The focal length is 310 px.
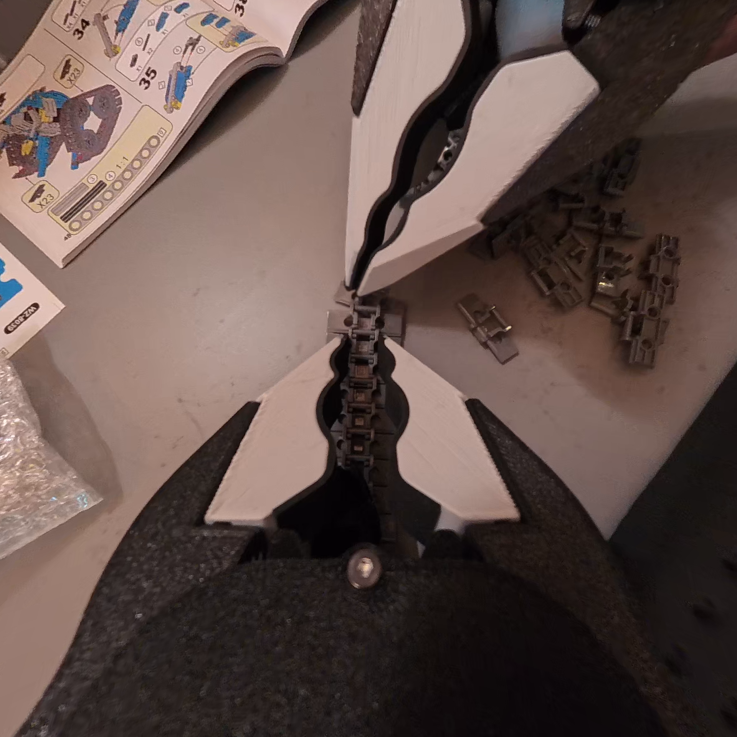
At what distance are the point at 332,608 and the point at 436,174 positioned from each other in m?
0.194

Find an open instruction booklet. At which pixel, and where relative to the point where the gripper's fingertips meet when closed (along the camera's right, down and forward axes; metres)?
[119, 99], offset (-0.147, -0.145, 0.030)

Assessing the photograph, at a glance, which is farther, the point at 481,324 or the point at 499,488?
the point at 481,324

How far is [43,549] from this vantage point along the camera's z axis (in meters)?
0.145

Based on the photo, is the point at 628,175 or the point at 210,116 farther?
the point at 210,116

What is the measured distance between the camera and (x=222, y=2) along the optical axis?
0.202 m

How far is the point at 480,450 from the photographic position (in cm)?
7.8

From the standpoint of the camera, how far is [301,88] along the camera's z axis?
0.637 ft

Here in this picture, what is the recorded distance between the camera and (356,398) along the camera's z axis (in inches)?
5.98

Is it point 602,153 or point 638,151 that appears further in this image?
point 638,151

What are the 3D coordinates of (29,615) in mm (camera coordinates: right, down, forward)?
(-153, 111, 140)

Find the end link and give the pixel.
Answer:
[365,319]

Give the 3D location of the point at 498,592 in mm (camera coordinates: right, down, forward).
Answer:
(21, 35, 49)

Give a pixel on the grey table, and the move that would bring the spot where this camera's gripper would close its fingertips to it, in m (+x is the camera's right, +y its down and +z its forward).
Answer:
(223, 287), offset (-0.079, -0.030, 0.017)

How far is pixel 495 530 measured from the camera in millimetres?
61

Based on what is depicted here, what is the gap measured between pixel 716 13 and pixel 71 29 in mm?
312

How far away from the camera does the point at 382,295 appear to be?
0.541ft

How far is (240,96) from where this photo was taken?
7.63 inches

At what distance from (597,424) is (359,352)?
0.122m

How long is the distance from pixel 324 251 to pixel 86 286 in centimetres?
13.3
